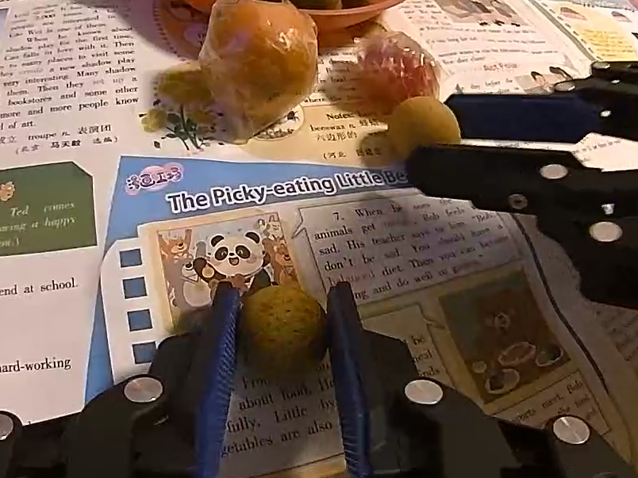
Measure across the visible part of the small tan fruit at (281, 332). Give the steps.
Actual span ≈ 2.4 cm
Endpoints: (281, 283), (281, 379)
Apparent span = 379 - 283 = 96 px
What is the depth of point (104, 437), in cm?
6.5
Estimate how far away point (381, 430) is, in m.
0.07
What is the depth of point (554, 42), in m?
0.26
